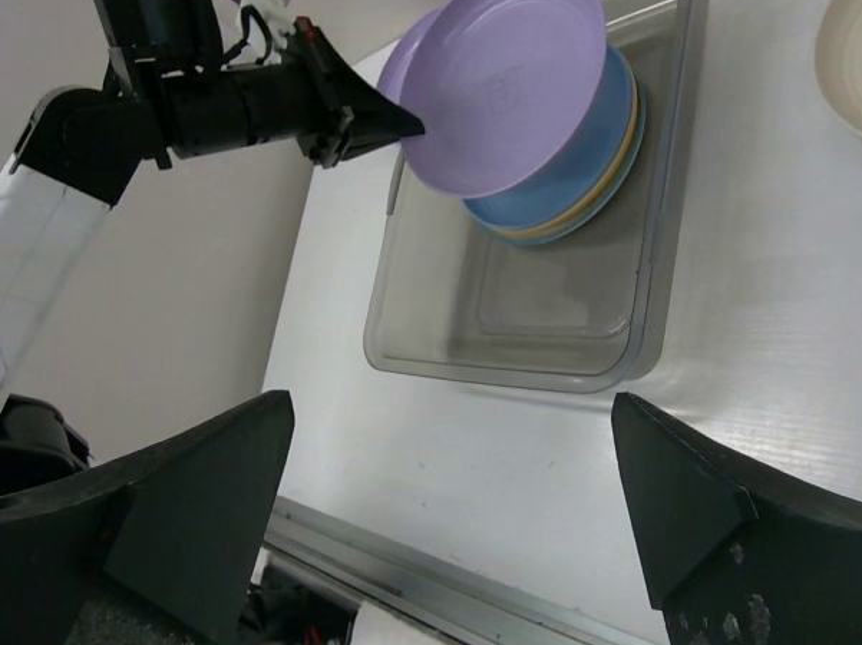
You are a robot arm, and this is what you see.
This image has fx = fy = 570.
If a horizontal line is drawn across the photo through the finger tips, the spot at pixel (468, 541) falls below it.
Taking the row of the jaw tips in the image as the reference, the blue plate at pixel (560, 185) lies above it.
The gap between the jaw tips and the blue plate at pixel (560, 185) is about 36.4 cm.
